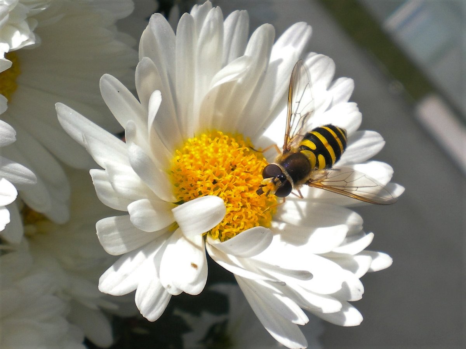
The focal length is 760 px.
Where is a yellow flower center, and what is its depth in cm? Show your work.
Location: (224, 180)
Edge pixels: (186, 140), (267, 226)
Apparent span = √((267 - 186)² + (226 - 140)²) = 118 px
True span ≈ 1.2 cm
Depth = focal length × true span / apparent span = 760 × 1.2 / 118 = 7.7 cm
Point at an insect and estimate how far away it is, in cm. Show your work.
Location: (315, 153)
Edge pixels: (289, 79), (369, 202)
Apparent span = √((369 - 289)² + (202 - 79)²) = 147 px
True span ≈ 1.5 cm
Depth = focal length × true span / apparent span = 760 × 1.5 / 147 = 7.8 cm
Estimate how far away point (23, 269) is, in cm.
7.3
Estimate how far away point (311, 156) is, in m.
0.079
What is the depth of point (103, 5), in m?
0.071
